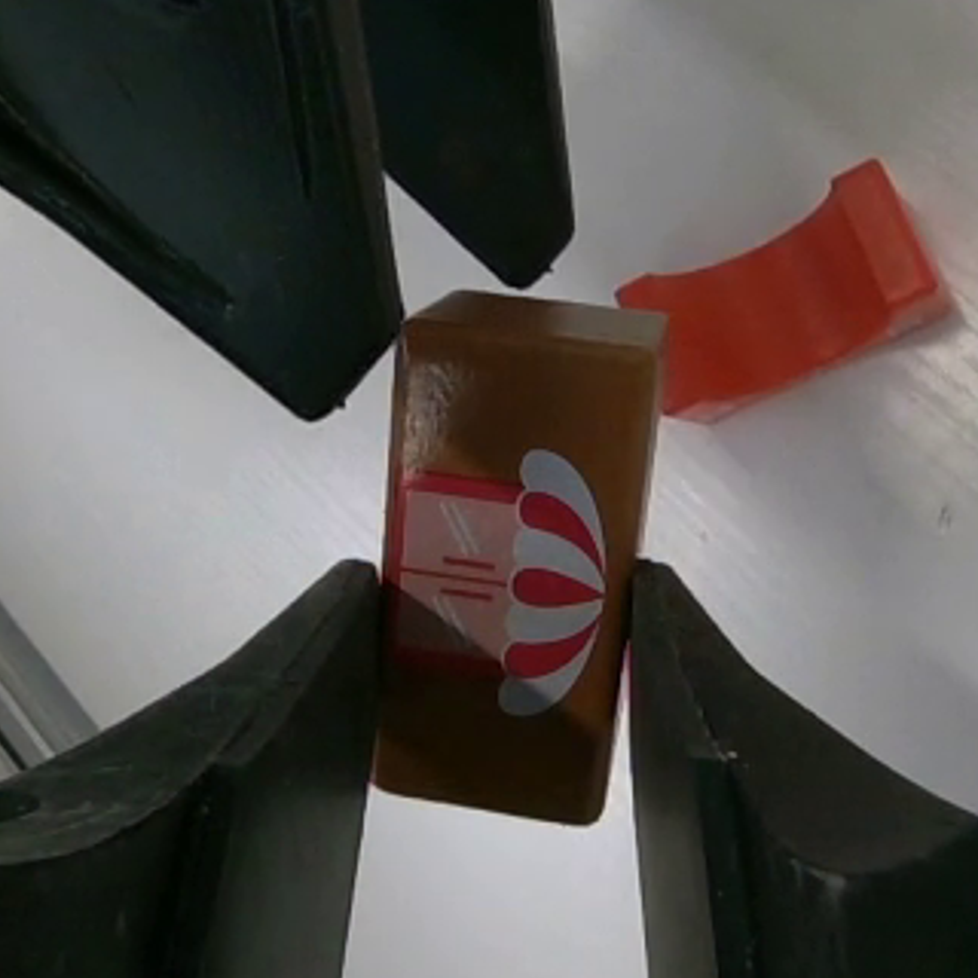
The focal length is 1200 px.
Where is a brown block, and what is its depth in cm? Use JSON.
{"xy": [527, 398], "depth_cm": 13.3}
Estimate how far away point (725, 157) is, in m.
0.272
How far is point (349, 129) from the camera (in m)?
0.099
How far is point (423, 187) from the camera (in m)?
0.175
